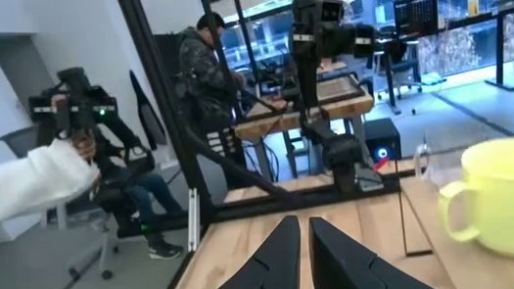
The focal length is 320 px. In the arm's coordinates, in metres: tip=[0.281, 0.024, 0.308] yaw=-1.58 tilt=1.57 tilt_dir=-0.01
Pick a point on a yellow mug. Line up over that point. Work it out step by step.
Yellow mug: pixel (506, 196)
Spot straight below the gripper: below the picture
Offset right in the picture ≈ 0.164 m
Offset up in the picture ≈ 0.150 m
Picture right, in the arm's axes = (cos(yaw), sin(yaw)) = (cos(-1.58), sin(-1.58)) = (-0.009, -1.000)
Picture up, in the arm's axes = (-sin(yaw), cos(yaw)) = (1.000, -0.009)
Move = offset right * picture right + offset up * picture up = 0.164 * (-0.009, -1.000) + 0.150 * (1.000, -0.009) = (0.149, -0.165) m
New position = tip + move = (0.281, 0.024) + (0.149, -0.165) = (0.430, -0.141) m
Length of the move = sqrt(0.149^2 + (-0.165)^2) = 0.222 m
Already lined up (within 0.02 m)? 0.222 >= 0.02, so no
